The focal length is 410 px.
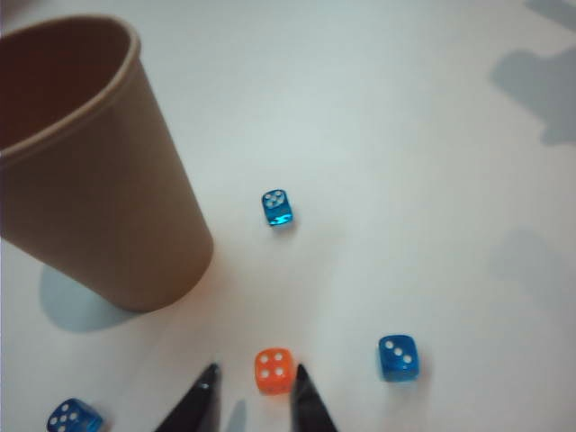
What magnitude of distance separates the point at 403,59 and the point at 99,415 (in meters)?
0.24

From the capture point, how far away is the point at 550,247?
15.6cm

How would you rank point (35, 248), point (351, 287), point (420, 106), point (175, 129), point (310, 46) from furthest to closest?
point (310, 46) → point (175, 129) → point (420, 106) → point (351, 287) → point (35, 248)

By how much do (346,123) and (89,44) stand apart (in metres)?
0.13

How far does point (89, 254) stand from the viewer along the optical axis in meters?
0.13

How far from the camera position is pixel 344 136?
214mm

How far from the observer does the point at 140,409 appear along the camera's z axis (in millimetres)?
146

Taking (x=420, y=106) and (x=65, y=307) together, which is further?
(x=420, y=106)

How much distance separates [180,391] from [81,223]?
0.07 metres

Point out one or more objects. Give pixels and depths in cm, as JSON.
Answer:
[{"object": "orange die", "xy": [274, 371], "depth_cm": 13.4}]

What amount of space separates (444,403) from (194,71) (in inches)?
9.77

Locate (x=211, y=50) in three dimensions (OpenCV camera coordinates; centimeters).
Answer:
(-6.1, -11.9, 29.4)

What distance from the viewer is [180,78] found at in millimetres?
279

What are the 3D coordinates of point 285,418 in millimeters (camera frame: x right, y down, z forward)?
(-3, 66, 136)

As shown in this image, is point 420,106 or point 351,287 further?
point 420,106

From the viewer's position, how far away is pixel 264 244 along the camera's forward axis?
18.1 cm

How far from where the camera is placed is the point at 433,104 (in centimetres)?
21.7

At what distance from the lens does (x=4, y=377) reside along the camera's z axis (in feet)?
0.54
